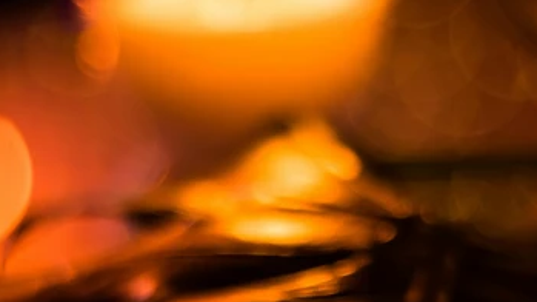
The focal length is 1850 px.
What's the camera's distance to the white candle wax?

450 millimeters

